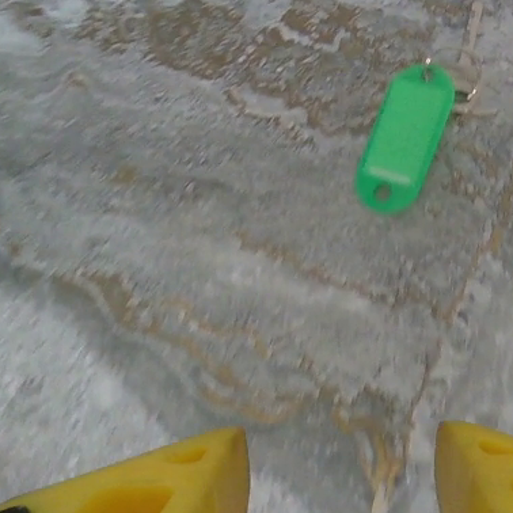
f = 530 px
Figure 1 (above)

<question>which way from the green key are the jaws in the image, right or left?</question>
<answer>left</answer>
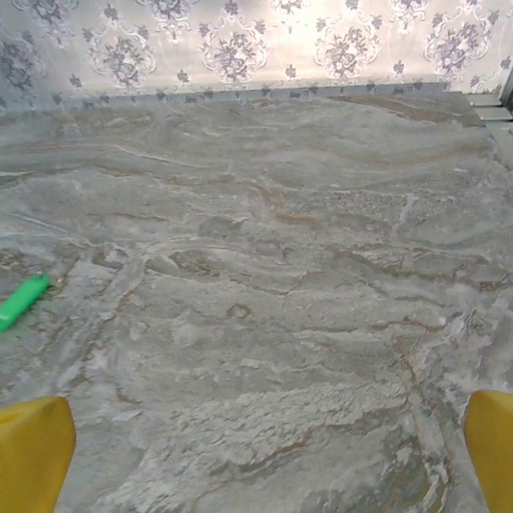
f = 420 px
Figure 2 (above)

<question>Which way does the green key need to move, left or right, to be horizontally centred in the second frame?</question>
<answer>right</answer>
